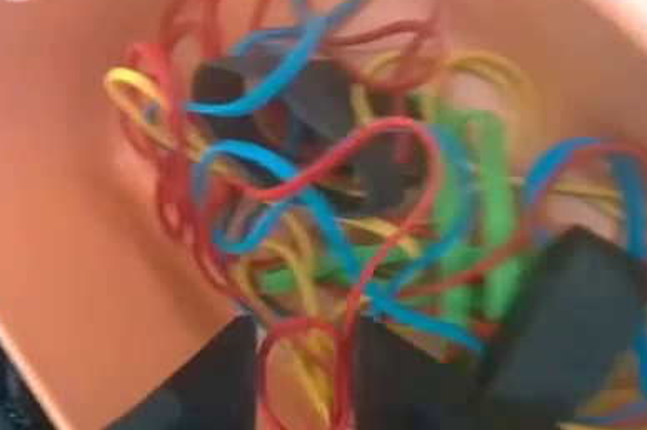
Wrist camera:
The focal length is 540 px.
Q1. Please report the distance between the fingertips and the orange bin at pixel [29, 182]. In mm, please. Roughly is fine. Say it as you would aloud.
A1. One hundred one millimetres

